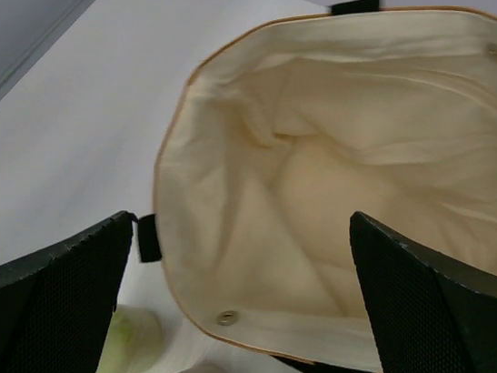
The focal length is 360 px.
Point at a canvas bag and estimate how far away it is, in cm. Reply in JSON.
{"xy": [396, 115], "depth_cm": 31.5}
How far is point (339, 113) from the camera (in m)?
0.349
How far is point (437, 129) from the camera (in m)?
0.303
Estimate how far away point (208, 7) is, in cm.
65.2
